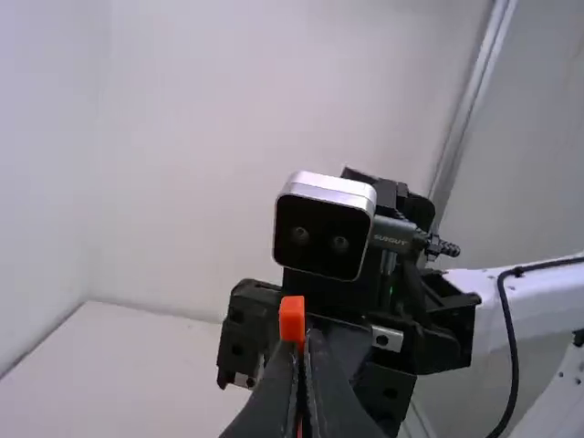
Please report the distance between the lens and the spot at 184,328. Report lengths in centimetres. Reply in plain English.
Along the camera's viewing axis, the spot at 184,328 is 88.7 cm out.

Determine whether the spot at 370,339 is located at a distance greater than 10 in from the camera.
No

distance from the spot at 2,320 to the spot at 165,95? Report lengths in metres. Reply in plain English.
The direct distance between the spot at 2,320 and the spot at 165,95 works out to 0.538 m.

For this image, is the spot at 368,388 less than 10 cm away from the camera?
No

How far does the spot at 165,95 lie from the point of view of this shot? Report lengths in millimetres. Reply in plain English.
In this image, the depth of the spot at 165,95 is roughly 799 mm.

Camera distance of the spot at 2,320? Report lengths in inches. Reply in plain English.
Relative to the camera, the spot at 2,320 sits at a depth of 24.2 in.

